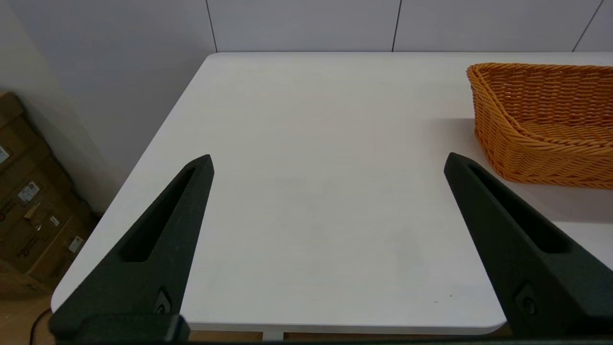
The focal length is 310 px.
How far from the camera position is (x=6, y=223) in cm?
77.8

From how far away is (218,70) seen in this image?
2.022 feet

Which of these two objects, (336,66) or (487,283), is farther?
(336,66)

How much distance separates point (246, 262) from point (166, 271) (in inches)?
9.58

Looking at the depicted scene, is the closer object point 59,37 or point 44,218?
point 59,37

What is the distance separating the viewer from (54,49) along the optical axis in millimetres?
677

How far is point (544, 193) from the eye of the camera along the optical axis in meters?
0.377

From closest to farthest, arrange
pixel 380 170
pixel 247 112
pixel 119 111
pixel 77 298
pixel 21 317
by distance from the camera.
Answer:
pixel 77 298 < pixel 380 170 < pixel 247 112 < pixel 119 111 < pixel 21 317

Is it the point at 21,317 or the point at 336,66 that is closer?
the point at 336,66

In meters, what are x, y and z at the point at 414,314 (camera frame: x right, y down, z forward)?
(0.092, 0.123, 0.274)

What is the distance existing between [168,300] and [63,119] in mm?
974

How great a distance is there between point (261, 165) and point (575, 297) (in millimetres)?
373

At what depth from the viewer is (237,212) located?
1.161 feet

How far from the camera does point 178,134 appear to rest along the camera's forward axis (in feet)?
1.507

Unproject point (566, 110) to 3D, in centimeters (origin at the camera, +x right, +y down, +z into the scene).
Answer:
(38.3, -9.9, 45.8)

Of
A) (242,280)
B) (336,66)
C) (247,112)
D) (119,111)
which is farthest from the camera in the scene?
(119,111)

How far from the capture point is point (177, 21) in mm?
638

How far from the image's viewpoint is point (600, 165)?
34.1 cm

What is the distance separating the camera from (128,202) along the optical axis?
36.0 cm

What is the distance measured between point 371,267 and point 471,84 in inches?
11.47

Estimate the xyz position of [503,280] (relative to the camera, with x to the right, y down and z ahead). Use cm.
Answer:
(5.5, 3.0, 8.8)

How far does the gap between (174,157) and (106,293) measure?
0.390 meters

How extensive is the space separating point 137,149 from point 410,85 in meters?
0.747
